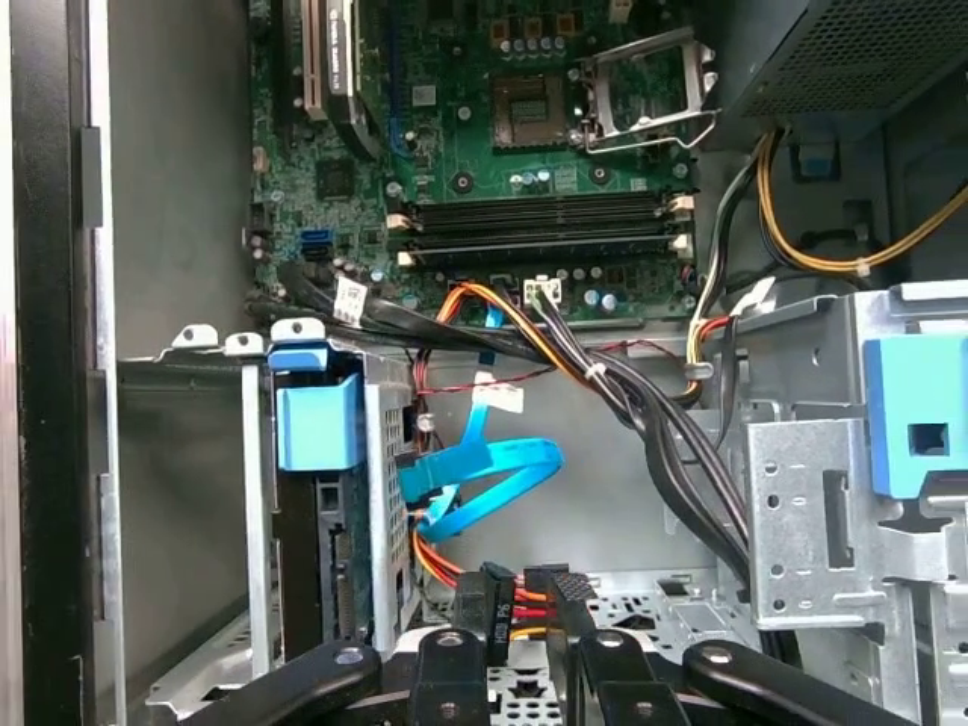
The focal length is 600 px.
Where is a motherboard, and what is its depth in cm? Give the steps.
Position in the image: (425, 158)
Endpoints: (253, 162), (691, 162)
Size in pixels = 691 - 253 = 438 px
Physical size ≈ 24.1 cm
Depth = focal length · physical size / size in pixels = 600 · 24.1 / 438 = 33.0 cm
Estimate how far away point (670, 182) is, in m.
0.323
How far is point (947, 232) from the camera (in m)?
0.275
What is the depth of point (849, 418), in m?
0.181
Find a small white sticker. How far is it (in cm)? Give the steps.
Position in the image: (505, 397)
Endpoints: (475, 386), (522, 398)
Size in pixels = √((522 - 475)² + (398 - 386)²) = 49 px
Physical size ≈ 2.3 cm
Depth = focal length · physical size / size in pixels = 600 · 2.3 / 49 = 28.2 cm
